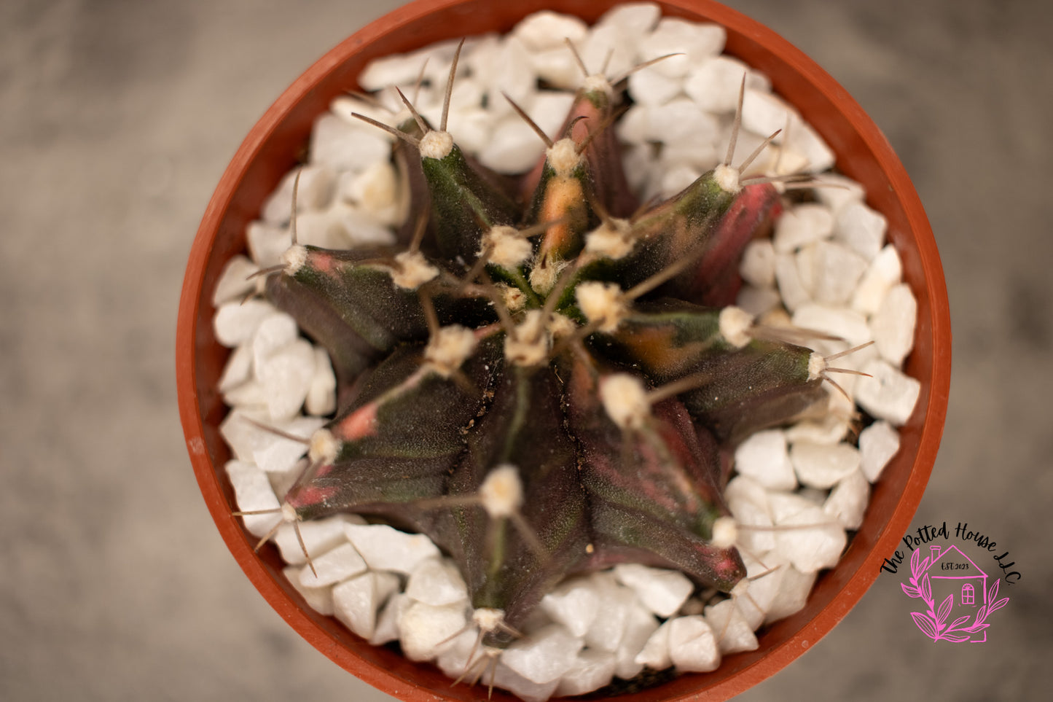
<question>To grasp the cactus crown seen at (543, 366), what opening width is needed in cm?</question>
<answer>5.1 centimetres</answer>
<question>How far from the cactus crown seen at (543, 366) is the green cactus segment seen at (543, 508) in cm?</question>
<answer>1.3 centimetres</answer>
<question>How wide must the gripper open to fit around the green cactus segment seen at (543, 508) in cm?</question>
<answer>1.1 centimetres</answer>
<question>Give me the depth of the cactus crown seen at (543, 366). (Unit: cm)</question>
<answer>8.2 centimetres</answer>
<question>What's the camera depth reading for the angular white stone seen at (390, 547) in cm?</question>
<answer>10.4 centimetres</answer>
